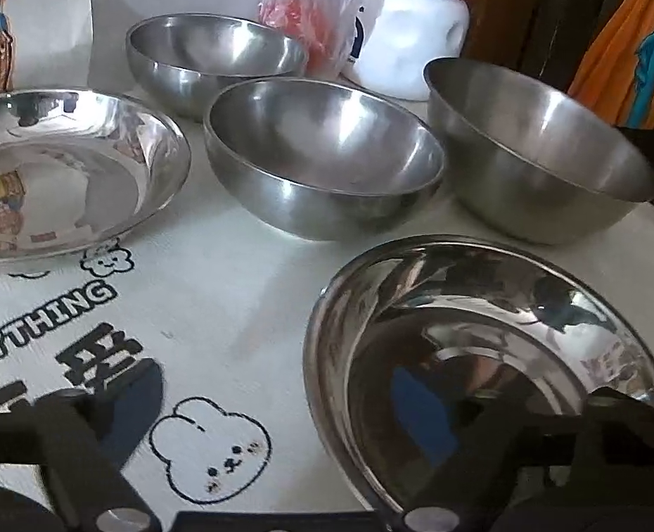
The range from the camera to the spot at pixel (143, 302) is 21.9 cm.
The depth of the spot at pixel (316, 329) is 18.5 cm.
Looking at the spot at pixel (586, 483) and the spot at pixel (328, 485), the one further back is the spot at pixel (328, 485).
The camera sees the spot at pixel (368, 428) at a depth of 19.3 cm.
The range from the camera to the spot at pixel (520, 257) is 24.5 cm.
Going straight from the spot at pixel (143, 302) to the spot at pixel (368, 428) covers 10.9 cm.
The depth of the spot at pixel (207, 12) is 39.1 cm.
